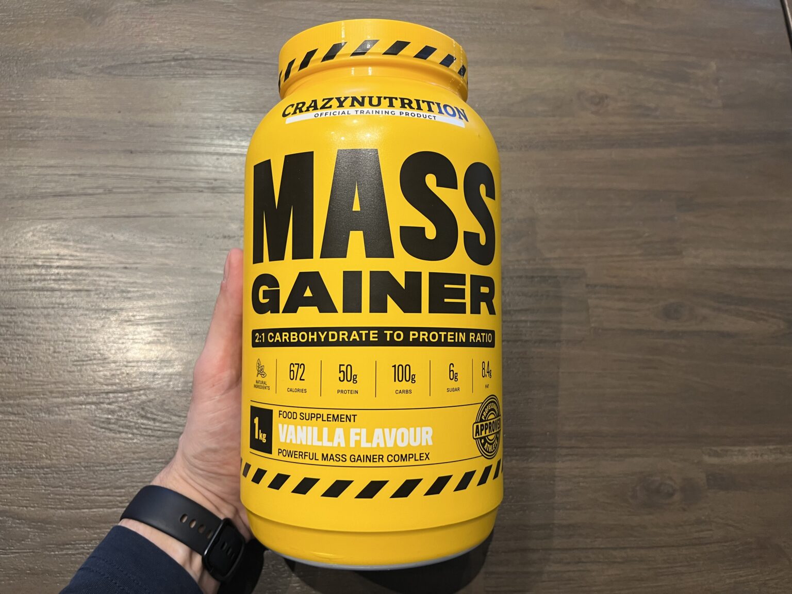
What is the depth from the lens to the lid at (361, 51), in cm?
31.3
